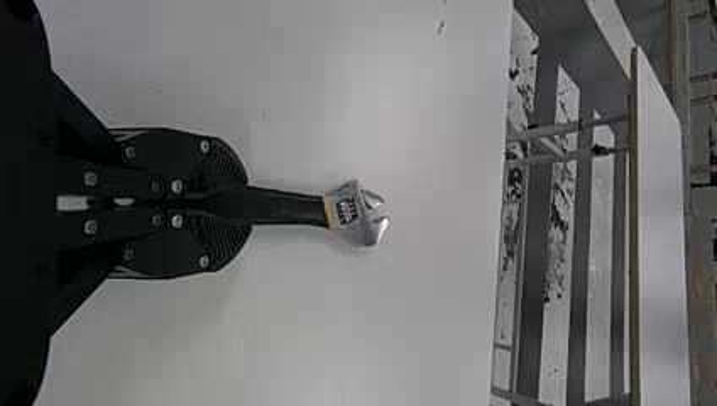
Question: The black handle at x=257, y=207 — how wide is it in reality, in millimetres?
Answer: I'd say 20 mm.

